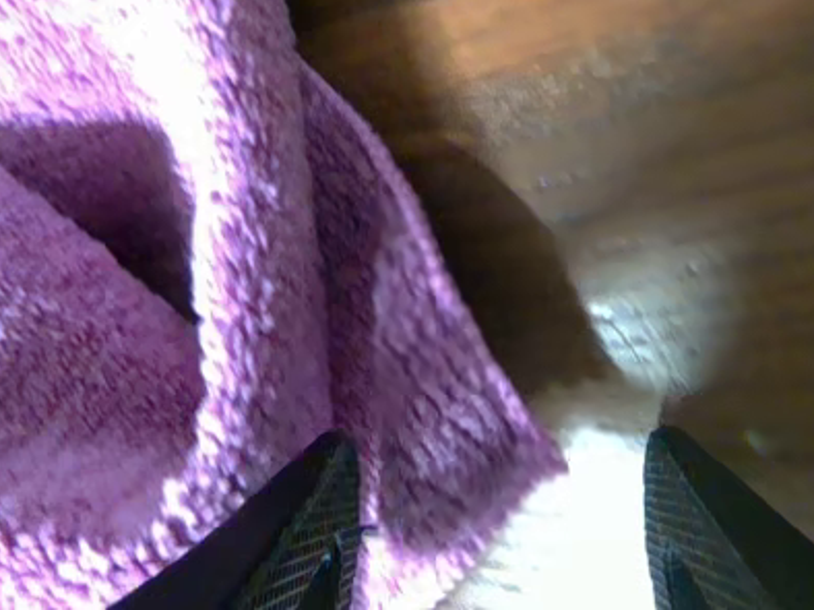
To aim directly at the cloth at (91, 280), the end effector must shift, in its own camera frame, up.
The picture puts the cloth at (91, 280) at a depth of 11.1 cm.
